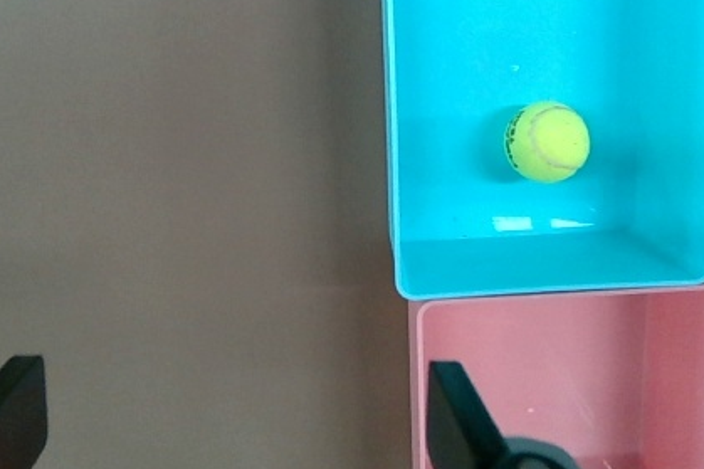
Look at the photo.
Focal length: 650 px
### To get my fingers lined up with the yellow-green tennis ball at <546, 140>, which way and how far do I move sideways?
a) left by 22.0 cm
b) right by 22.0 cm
b

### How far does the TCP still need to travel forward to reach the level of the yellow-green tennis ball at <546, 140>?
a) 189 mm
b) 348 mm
b

